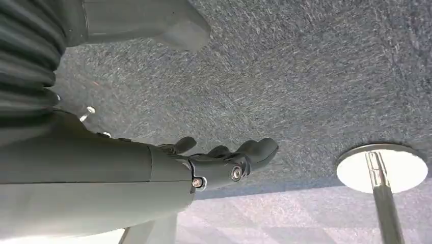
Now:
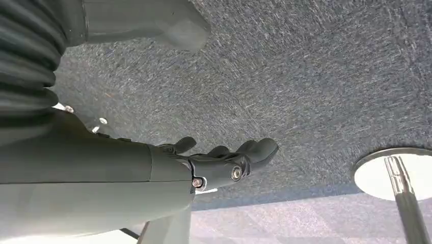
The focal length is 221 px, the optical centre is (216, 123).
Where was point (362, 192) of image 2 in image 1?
[344, 185]
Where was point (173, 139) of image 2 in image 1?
[163, 130]
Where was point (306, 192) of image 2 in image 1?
[291, 184]
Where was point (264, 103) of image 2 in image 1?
[253, 97]
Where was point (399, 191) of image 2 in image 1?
[376, 184]
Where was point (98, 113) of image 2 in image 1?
[85, 101]
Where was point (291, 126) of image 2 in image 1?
[278, 121]
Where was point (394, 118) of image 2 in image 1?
[376, 115]
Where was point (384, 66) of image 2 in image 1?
[369, 66]
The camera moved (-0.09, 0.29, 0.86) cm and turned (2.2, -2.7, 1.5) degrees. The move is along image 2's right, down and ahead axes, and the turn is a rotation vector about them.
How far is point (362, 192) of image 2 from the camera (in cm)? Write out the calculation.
Same point in image 1: (344, 185)
Lens distortion: small
Without the rotation = (344, 185) rotated by (-2.2, 2.7, -1.5) degrees = (362, 193)
Disparity in y = 193 − 192 = 1 px, too small to triangulate
Depth ≈ 91.2 cm
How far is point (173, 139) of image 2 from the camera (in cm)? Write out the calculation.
Same point in image 1: (163, 130)
Lens distortion: small
Without the rotation = (163, 130) rotated by (-2.2, 2.7, -1.5) degrees = (174, 140)
Disparity in x = 174 − 173 = 1 px, too small to triangulate
Depth ≈ 100.3 cm
